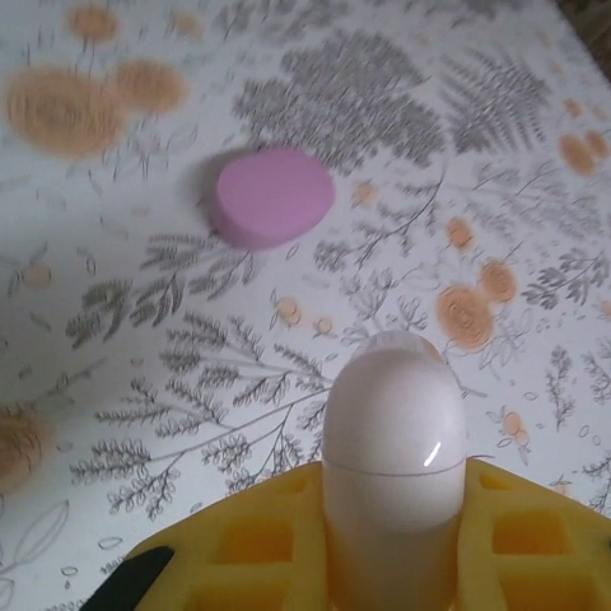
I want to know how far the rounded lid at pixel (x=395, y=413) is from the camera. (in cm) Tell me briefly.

Measured from the camera, the rounded lid at pixel (x=395, y=413) is 6.8 cm away.

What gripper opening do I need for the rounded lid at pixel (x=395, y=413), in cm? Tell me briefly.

The real-world width of the rounded lid at pixel (x=395, y=413) is close to 2.0 cm.

